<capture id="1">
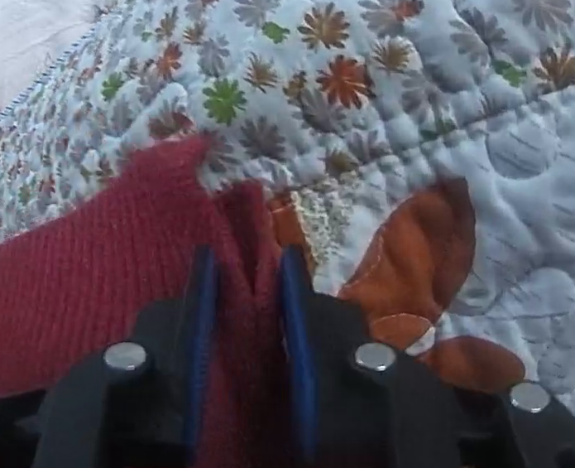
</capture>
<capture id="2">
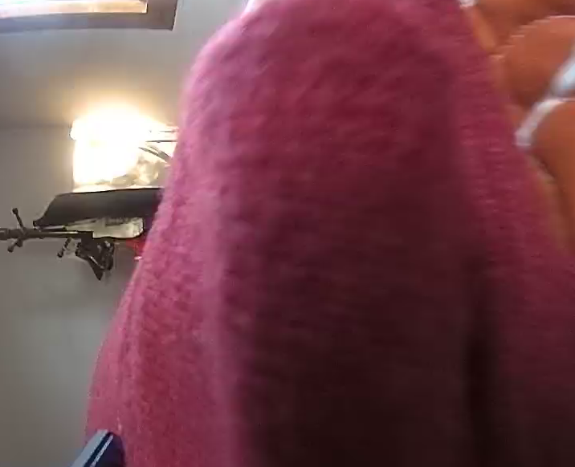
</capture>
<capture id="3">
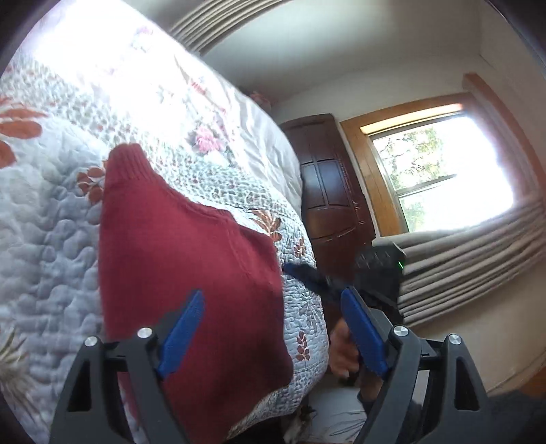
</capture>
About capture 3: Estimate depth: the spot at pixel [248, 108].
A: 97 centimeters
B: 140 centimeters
A
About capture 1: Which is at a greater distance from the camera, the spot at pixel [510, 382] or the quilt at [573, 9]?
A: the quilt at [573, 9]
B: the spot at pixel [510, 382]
B
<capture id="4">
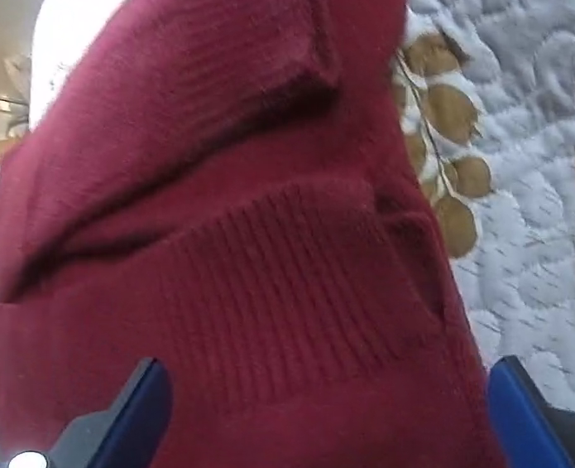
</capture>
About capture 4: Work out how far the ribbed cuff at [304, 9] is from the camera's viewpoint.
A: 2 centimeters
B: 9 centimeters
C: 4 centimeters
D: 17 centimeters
D
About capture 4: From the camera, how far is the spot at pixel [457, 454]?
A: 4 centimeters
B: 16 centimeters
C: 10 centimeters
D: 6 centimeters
B
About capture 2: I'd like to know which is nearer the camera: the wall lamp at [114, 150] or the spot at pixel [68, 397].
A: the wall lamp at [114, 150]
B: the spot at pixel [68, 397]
B
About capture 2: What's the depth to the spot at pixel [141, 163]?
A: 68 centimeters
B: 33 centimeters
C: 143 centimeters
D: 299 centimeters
D
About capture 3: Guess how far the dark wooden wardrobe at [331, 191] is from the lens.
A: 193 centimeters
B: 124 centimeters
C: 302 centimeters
B
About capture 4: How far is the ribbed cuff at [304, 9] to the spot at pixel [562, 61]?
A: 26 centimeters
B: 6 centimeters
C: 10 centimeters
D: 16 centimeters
C
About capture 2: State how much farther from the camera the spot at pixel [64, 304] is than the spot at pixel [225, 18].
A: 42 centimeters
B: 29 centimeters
A
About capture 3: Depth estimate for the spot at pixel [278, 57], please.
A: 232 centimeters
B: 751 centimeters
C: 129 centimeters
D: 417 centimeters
C
